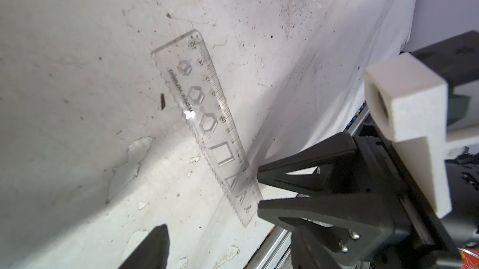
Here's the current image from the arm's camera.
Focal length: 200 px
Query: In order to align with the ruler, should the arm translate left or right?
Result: I'm going with left.
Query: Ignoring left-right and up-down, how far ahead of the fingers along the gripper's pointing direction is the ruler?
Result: I'd say 5.4 cm.
